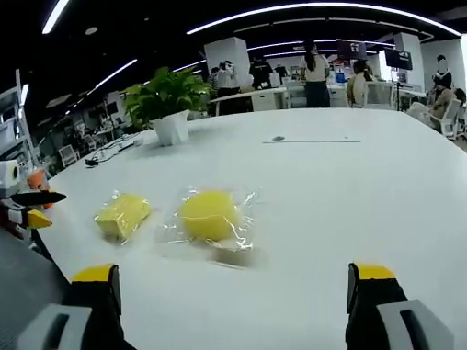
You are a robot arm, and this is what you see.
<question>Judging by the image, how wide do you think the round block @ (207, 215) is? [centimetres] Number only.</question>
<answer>7.6</answer>
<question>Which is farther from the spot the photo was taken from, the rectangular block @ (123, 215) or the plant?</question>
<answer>plant</answer>
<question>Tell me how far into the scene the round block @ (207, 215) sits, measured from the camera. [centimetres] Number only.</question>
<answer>24.3</answer>
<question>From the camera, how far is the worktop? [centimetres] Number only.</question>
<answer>23.5</answer>
